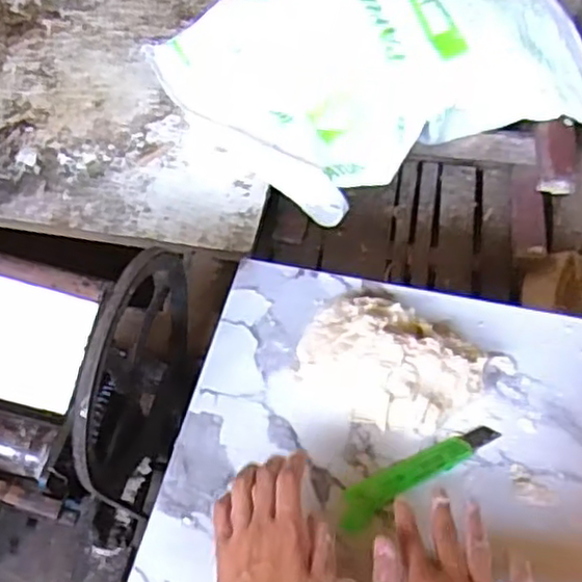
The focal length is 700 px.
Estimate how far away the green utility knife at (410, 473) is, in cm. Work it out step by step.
Edge pixels: (339, 526), (486, 426)
Physical size parallel to the image plane ~ 16.6 cm
Size in the image = sqrt((486 - 339)**2 + (526 - 426)**2) = 178 px
Distance = focal length * physical size / size in the image = 700 * 16.6 / 178 = 65.3 cm
